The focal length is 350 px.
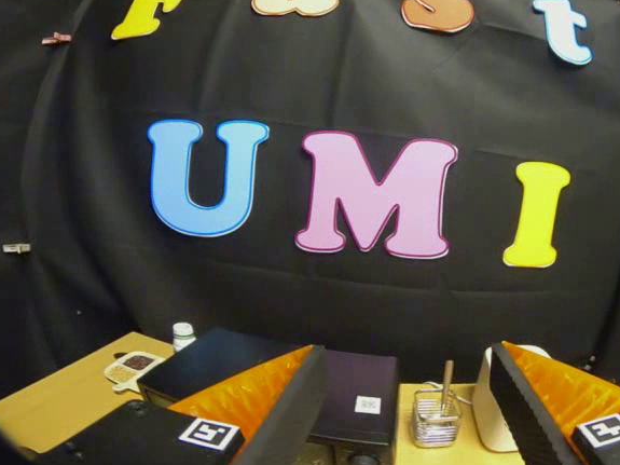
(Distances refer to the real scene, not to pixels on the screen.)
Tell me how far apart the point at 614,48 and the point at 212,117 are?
46.39 inches

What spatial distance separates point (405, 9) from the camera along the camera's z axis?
2.319 ft

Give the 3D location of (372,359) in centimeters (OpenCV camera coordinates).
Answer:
(8.4, 22.7, 51.1)

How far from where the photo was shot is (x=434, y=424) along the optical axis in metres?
0.50

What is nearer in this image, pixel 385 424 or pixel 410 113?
pixel 385 424

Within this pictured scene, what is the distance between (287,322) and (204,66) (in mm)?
765

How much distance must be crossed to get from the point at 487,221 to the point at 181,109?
83.5cm

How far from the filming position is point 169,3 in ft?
2.59

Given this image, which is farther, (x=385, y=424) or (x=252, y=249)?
(x=252, y=249)

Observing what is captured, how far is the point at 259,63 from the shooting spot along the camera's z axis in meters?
0.79

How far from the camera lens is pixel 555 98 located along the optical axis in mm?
679

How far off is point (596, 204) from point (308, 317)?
82.5 centimetres

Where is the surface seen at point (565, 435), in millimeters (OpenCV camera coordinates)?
(60, 66, 61)

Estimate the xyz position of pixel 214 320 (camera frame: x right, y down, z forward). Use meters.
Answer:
(-0.267, 0.266, 0.897)

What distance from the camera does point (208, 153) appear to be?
2.745ft

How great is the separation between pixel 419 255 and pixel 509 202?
0.866 ft

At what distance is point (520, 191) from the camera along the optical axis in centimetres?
73.1

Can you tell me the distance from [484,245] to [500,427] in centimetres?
49.7

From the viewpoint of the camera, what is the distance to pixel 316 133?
78.7 centimetres

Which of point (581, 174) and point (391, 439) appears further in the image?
point (581, 174)

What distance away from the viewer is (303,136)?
2.604ft
